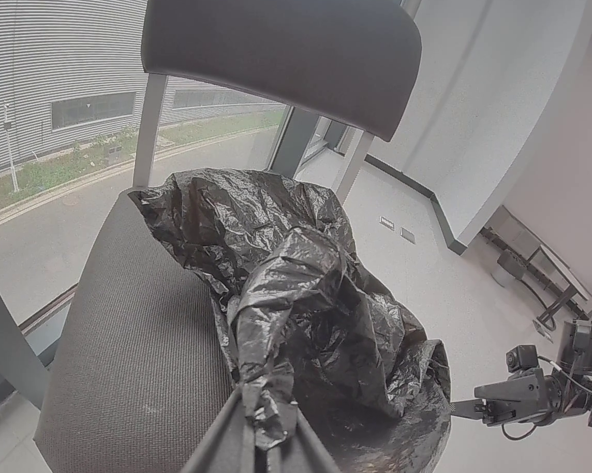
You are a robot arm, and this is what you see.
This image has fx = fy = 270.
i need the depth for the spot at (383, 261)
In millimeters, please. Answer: 1362 mm
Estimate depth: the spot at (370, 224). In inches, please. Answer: 65.4 in
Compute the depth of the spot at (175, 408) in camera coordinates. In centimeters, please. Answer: 16.3 cm
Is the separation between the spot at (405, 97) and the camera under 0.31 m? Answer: nope
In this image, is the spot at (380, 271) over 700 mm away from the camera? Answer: yep
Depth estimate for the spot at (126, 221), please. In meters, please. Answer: 0.292 m
